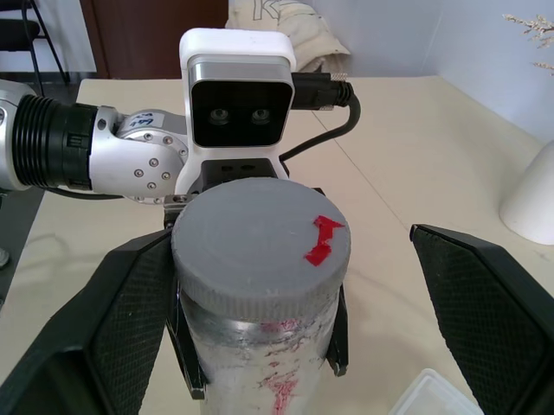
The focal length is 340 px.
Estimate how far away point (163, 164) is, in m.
0.207
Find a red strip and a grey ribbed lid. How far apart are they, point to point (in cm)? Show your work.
Red strip: pixel (320, 252), depth ≈ 8.3 cm
Grey ribbed lid: pixel (243, 238), depth ≈ 8.6 cm
Offset across the image ≈ 1.9 cm
Depth offset = 8.6 − 8.3 = 0.3 cm
Distance = √(offset across the image² + depth offset²) = √(1.9² + 0.3²) = 1.9 cm
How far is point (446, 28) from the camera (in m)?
0.782
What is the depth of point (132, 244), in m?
0.081
